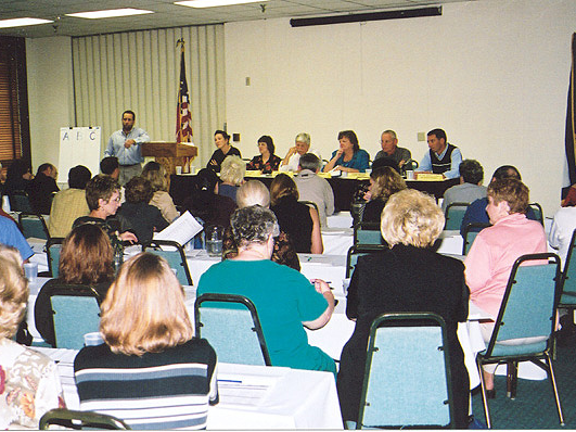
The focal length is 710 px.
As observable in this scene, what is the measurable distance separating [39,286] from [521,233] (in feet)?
8.92

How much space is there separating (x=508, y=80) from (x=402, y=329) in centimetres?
822

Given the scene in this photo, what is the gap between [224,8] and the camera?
10.4m

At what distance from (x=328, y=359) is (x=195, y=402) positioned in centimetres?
124

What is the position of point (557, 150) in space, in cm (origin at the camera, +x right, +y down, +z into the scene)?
(374, -91, 979)

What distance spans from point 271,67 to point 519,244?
28.3 feet

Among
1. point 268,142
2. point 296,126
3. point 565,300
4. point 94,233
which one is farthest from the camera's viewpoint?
point 296,126

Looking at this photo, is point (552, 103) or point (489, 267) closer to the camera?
point (489, 267)

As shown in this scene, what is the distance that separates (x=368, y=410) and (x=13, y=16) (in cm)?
1017

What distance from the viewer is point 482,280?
3683 millimetres

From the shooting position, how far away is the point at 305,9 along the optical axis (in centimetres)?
1067

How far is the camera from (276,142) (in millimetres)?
11970

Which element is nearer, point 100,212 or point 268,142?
point 100,212

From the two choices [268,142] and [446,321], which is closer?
[446,321]

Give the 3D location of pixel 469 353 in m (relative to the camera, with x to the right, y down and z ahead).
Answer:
(0.82, 0.62, 3.19)

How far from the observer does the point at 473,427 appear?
11.1 feet

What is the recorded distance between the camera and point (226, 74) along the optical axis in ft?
40.0

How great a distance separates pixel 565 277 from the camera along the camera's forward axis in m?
4.64

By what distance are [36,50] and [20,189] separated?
6.10 meters

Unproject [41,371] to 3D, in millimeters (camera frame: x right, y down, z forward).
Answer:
(-687, 434, 1973)

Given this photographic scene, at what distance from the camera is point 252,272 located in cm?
282

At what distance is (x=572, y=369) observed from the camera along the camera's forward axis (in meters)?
4.68

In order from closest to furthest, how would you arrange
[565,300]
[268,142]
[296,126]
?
[565,300], [268,142], [296,126]
